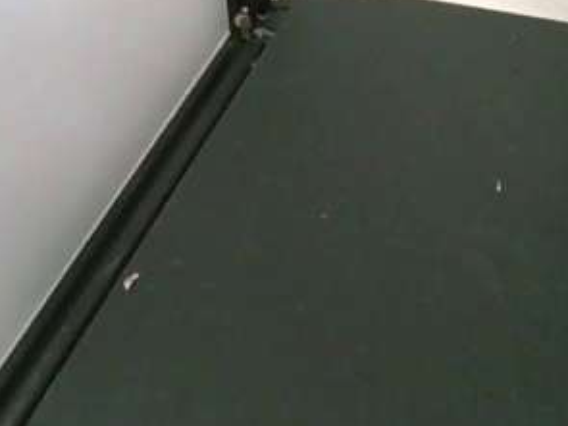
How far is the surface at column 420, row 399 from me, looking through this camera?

37.6 cm

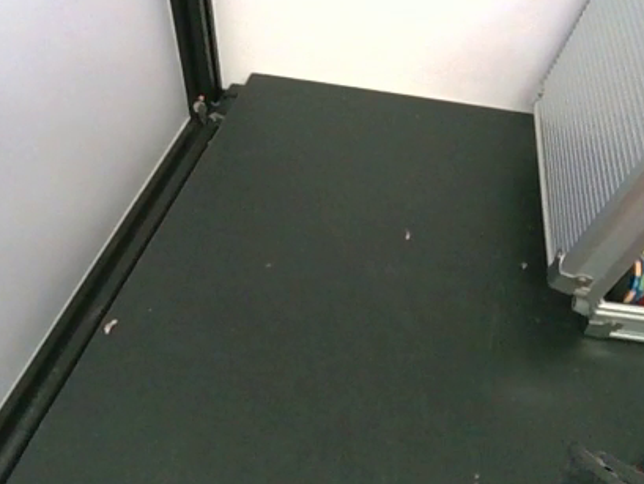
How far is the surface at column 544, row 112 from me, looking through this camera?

49.0 cm

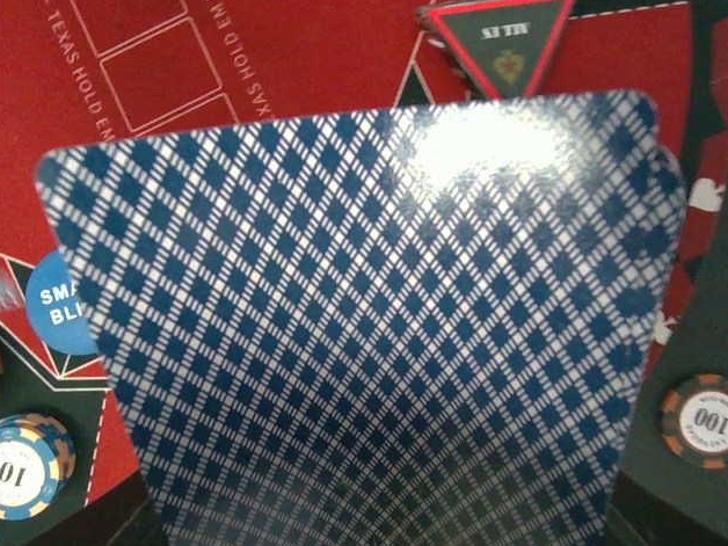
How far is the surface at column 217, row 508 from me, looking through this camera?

6.3 cm

